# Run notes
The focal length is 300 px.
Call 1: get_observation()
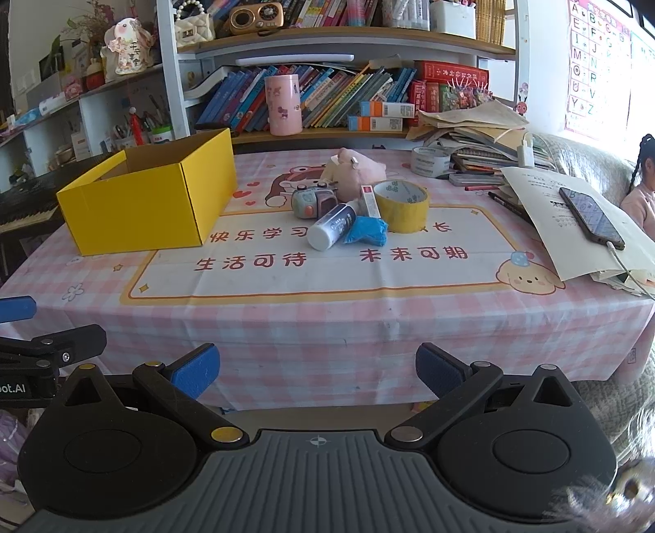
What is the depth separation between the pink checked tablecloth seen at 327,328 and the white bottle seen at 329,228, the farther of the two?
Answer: about 69 mm
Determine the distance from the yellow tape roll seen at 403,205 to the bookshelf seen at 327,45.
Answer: about 656 mm
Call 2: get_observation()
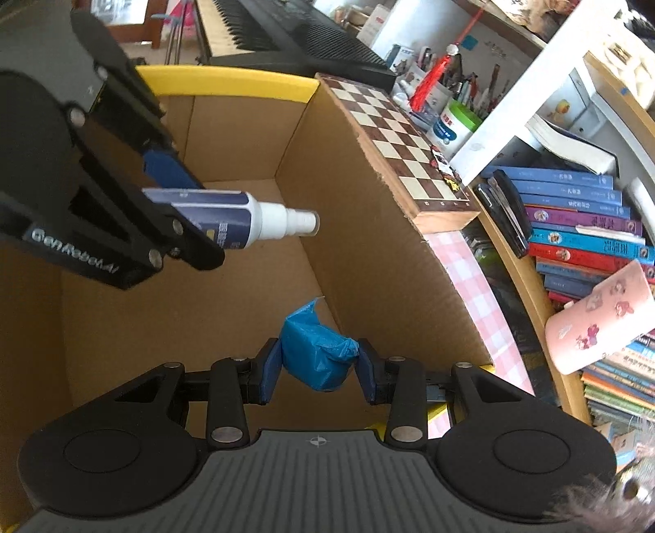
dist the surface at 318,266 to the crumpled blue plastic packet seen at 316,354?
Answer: about 126 mm
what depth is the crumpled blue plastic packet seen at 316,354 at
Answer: about 127 mm
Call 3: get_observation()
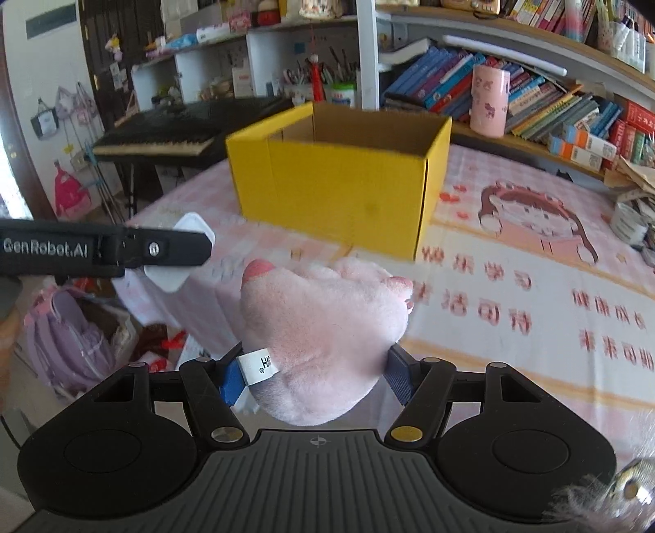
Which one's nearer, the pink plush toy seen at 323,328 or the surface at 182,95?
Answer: the pink plush toy seen at 323,328
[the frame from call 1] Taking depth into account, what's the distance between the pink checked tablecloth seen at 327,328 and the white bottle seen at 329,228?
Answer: about 123 mm
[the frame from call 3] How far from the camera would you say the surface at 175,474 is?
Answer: about 42 mm
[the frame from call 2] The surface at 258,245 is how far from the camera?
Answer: about 252 mm
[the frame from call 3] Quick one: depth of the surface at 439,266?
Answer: about 312 mm
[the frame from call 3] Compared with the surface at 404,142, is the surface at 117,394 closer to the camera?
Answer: yes
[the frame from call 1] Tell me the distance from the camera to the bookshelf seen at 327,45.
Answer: about 700 mm
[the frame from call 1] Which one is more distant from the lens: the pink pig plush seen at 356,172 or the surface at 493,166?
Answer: the surface at 493,166
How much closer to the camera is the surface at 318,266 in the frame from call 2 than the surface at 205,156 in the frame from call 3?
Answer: 379 mm
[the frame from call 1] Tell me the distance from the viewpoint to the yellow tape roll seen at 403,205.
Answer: about 371 mm
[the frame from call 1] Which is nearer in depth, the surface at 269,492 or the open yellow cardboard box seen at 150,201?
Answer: the surface at 269,492
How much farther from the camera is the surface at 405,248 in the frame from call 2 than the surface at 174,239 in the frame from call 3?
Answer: 32 mm
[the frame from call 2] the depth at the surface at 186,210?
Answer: about 137 mm
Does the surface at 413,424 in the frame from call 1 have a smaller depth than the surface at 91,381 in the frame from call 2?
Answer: yes
